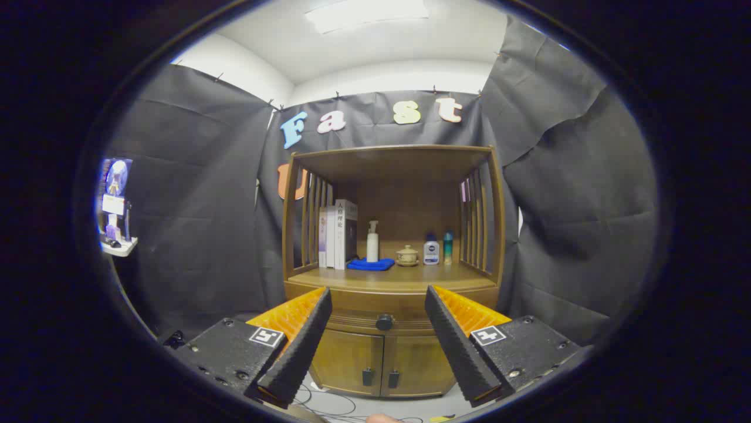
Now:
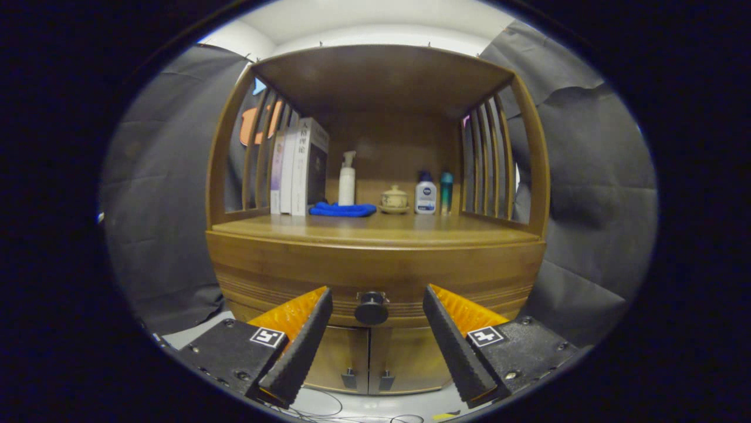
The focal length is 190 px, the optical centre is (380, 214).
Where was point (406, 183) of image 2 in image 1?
[417, 241]
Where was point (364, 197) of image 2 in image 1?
[385, 253]
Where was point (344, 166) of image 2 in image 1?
[370, 232]
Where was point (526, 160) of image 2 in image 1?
[528, 204]
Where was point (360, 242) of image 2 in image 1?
[379, 291]
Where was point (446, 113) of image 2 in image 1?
[447, 180]
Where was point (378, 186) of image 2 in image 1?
[395, 245]
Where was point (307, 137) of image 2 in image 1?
[342, 215]
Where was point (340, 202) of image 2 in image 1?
[368, 259]
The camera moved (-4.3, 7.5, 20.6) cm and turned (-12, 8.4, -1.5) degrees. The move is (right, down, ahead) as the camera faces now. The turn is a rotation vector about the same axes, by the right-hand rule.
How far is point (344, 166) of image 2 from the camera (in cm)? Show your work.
Same point in image 1: (370, 232)
Lens distortion: too large to triangulate
Depth by eye ≈ 52.6 cm
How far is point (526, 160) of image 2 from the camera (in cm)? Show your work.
Same point in image 1: (528, 204)
Lens distortion: too large to triangulate
Depth by eye ≈ 72.1 cm
